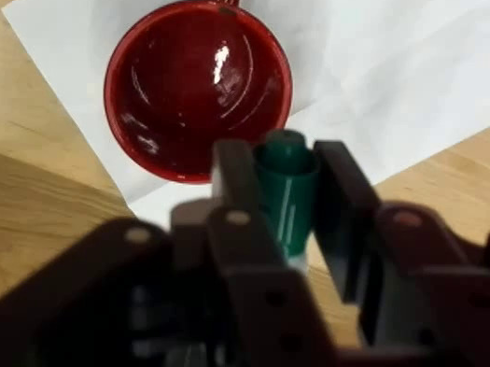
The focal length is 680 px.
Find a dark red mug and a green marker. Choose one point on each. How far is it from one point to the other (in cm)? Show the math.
Dark red mug: pixel (200, 78), depth ≈ 38.9 cm
Green marker: pixel (287, 199), depth ≈ 15.6 cm
Gap across the image ≈ 4.3 cm
Depth gap = 38.9 - 15.6 = 23.3 cm
Total distance = √(gap across the image² + depth gap²) = √(4.3² + 23.3²) = 23.7 cm
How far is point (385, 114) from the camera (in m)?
0.410
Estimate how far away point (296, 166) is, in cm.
16.1
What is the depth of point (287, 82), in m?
0.329
